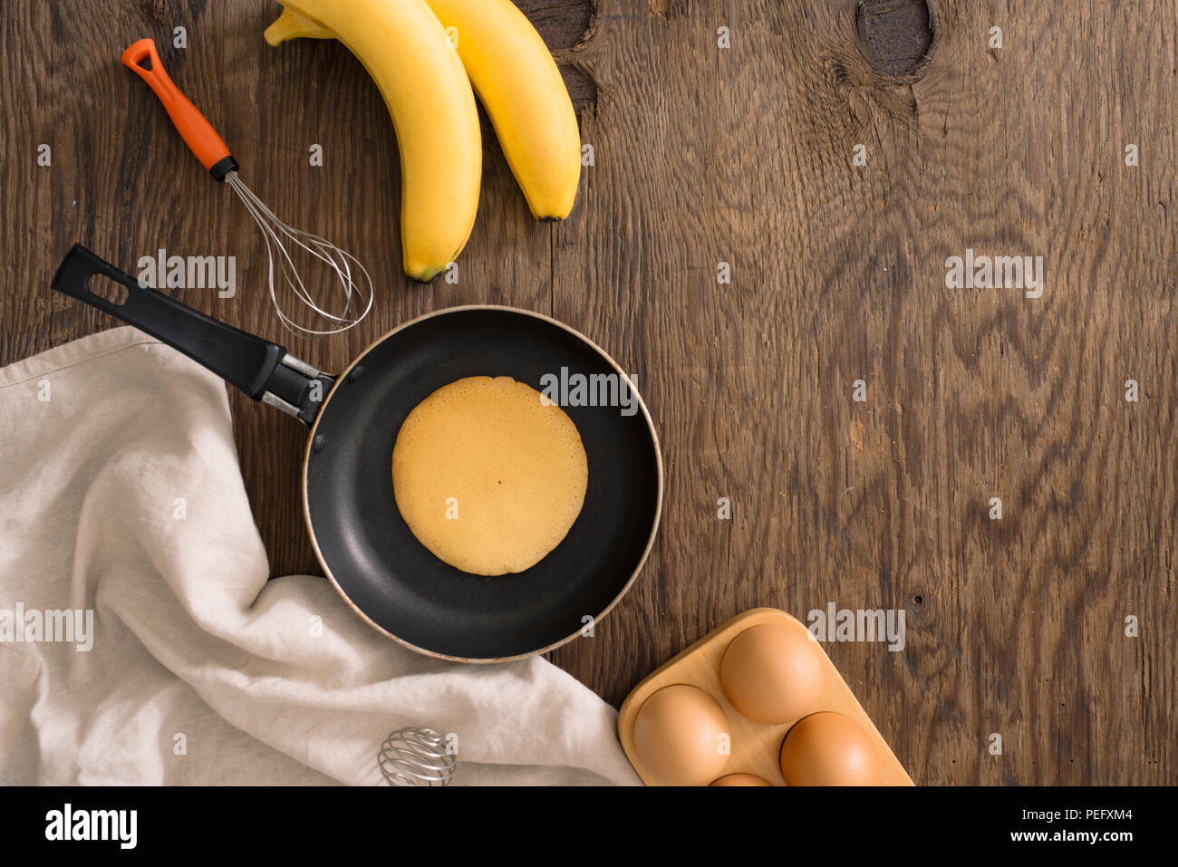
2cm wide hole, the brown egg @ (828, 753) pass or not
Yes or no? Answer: No
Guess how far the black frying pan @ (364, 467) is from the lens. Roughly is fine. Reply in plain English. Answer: Its depth is about 49cm.
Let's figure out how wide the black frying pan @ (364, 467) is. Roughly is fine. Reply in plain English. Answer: The black frying pan @ (364, 467): about 16cm.
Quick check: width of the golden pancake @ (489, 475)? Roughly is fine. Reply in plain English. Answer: Looks like 9cm.
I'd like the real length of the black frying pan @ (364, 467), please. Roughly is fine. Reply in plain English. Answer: I'd say 31cm.
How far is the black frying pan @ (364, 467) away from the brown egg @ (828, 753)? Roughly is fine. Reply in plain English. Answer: The distance is about 24cm.
